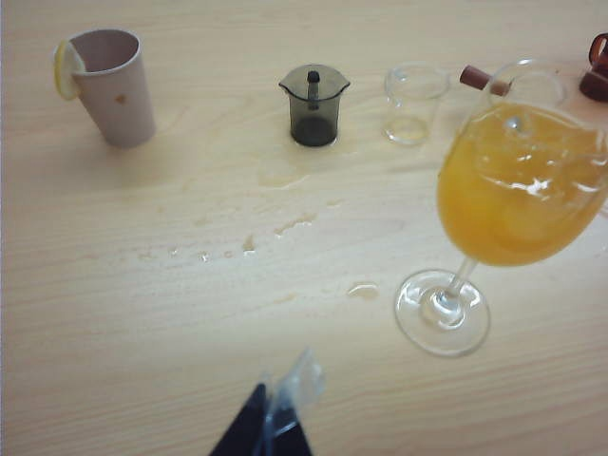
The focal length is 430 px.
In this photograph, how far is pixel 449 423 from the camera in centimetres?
29.7

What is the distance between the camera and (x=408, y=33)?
1.931 feet

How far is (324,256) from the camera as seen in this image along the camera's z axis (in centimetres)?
37.7

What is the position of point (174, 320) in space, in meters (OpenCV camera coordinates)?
(-0.108, 0.072, 0.339)

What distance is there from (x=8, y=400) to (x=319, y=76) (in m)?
0.384

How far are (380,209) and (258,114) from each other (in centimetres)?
18.4

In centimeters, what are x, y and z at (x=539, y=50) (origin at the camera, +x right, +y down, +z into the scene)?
(29.8, -23.5, 57.0)

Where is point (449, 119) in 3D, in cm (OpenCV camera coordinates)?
(15.5, -12.4, 48.7)

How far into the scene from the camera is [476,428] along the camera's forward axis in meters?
0.295

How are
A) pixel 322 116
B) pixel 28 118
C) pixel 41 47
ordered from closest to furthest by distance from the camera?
pixel 322 116
pixel 28 118
pixel 41 47

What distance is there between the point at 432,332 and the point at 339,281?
84mm

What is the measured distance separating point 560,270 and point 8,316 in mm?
454

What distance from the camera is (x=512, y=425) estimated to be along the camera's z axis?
29.7 cm

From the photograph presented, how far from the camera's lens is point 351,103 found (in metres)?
0.502

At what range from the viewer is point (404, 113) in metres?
0.486

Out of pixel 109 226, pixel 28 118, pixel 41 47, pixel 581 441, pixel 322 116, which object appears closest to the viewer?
pixel 581 441

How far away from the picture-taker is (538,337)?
1.100ft

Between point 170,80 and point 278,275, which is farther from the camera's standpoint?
point 170,80

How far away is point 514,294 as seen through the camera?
357 millimetres

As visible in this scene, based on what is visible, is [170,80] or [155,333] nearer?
[155,333]

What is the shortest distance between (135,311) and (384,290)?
20.1 cm

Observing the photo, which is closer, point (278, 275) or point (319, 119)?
point (278, 275)

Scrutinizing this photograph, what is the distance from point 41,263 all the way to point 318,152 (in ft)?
0.901
